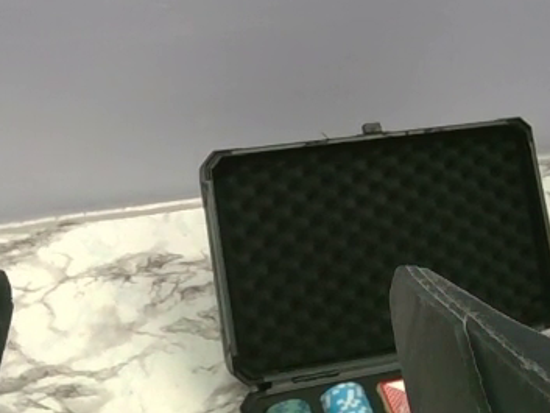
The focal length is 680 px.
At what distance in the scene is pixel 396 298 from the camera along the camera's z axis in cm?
14.8

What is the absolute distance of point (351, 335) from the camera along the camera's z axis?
2.087 feet

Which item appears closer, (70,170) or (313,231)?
(313,231)

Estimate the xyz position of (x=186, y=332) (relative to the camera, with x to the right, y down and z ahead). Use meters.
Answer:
(-0.092, 0.128, 0.687)

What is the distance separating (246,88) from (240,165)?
142 mm

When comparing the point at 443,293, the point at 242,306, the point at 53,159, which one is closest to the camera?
the point at 443,293

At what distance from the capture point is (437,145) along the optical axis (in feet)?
2.201

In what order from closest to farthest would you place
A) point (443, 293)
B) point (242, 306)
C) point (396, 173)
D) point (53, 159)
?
1. point (443, 293)
2. point (242, 306)
3. point (396, 173)
4. point (53, 159)

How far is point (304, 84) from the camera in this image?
750mm

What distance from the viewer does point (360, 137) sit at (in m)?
0.651

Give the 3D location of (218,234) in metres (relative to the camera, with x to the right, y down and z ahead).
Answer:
(-0.052, 0.025, 0.613)

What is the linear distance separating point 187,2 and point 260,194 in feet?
0.646

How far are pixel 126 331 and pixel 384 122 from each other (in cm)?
39.2

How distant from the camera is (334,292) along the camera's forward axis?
639 millimetres

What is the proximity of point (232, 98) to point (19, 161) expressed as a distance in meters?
0.242

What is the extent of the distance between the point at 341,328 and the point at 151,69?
1.044ft

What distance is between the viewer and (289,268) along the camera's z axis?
0.630 metres

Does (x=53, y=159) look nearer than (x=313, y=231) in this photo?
No

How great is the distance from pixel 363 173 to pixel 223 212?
0.142m

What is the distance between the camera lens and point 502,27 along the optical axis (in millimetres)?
770

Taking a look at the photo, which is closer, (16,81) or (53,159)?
(16,81)

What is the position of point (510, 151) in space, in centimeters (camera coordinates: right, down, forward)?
(23.3, -5.5, 68.5)

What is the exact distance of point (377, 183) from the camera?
65.8cm
